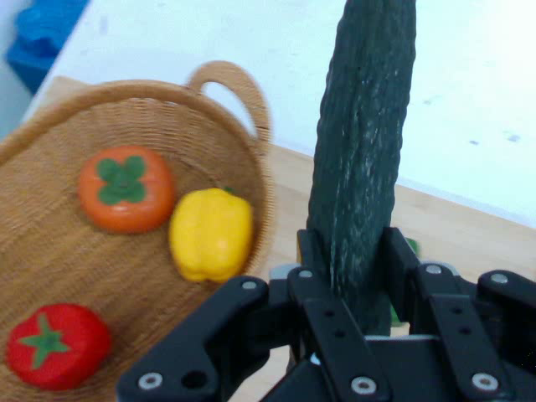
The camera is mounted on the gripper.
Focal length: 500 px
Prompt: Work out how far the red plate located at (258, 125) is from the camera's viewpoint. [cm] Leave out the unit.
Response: not in frame

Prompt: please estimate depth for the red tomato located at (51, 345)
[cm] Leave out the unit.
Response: 41.6

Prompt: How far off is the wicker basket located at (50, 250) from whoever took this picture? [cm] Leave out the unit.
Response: 51.4

